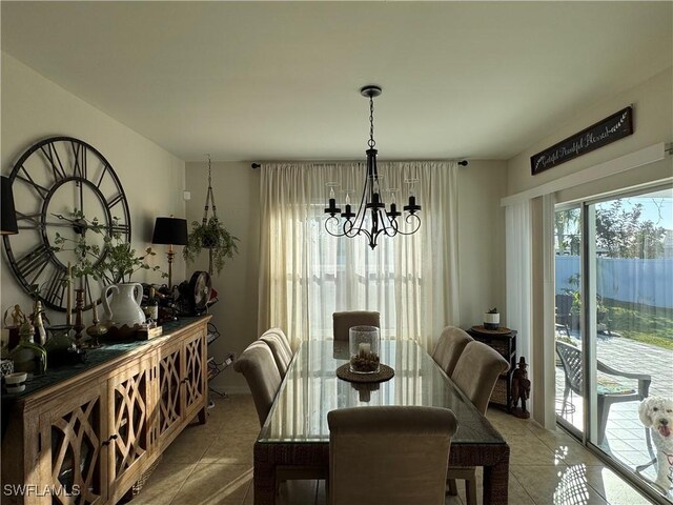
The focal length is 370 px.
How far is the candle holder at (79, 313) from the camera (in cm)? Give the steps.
Endpoints: (79, 288), (78, 346)
Actual size ≈ 33.8 cm
Size in the image = sqrt((79 - 78)^2 + (346 - 288)^2) = 58 px
Depth = focal length * actual size / size in the image = 370 * 33.8 / 58 = 215.6 cm
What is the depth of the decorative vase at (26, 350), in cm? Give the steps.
Endpoints: (27, 321), (27, 373)
Actual size ≈ 23.3 cm
Size in the image = 373 - 321 = 52 px
Depth = focal length * actual size / size in the image = 370 * 23.3 / 52 = 165.8 cm
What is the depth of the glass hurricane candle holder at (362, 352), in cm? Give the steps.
Endpoints: (364, 325), (364, 374)
Actual size ≈ 30.7 cm
Size in the image = 374 - 325 = 49 px
Depth = focal length * actual size / size in the image = 370 * 30.7 / 49 = 231.8 cm
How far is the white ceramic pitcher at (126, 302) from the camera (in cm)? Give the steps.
Endpoints: (100, 298), (142, 298)
Actual size ≈ 28.0 cm
Size in the image = 142 - 100 = 42 px
Depth = focal length * actual size / size in the image = 370 * 28.0 / 42 = 246.7 cm
